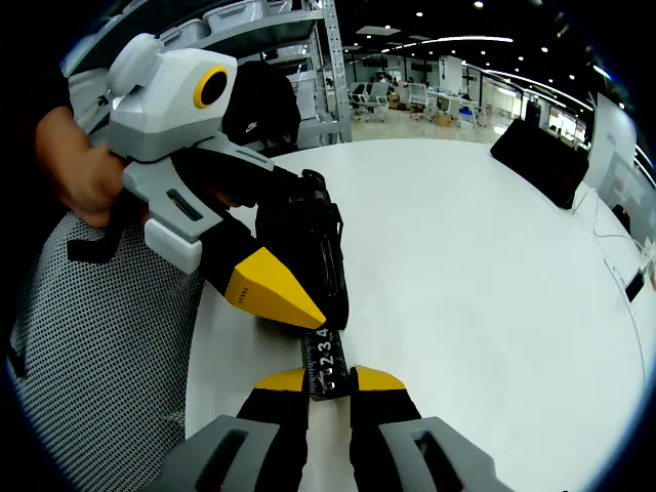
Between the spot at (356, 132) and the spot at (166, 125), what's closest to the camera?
spot at (166, 125)

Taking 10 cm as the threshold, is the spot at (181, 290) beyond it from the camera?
Yes

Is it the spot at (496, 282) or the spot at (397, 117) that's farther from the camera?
spot at (397, 117)

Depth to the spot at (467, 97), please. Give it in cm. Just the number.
307.2

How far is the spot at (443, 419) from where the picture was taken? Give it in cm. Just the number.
9.4

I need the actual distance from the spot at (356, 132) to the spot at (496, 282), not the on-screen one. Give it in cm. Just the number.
330.1

